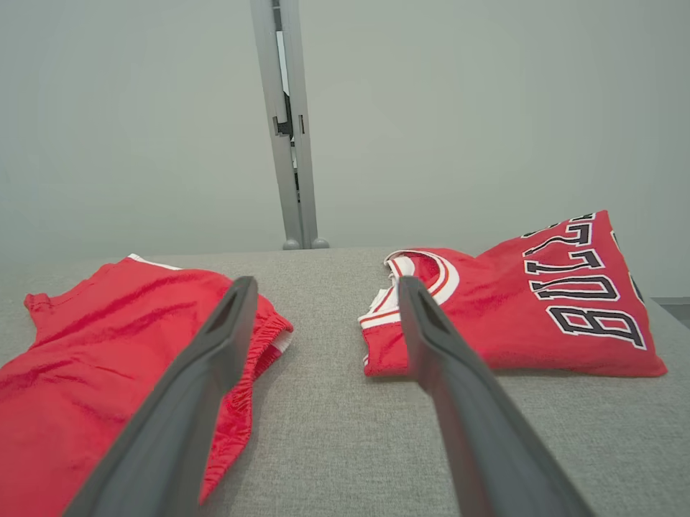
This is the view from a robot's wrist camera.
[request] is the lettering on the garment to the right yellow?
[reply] no, it's white with a dark outline
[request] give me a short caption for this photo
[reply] gripper reaching over clothes on a grey surface
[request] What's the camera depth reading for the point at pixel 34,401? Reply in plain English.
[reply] I'd estimate 0.240 m.
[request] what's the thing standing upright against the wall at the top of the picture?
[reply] a grey metal pole or frame
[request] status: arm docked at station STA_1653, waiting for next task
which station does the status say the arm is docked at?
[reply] STA_1653
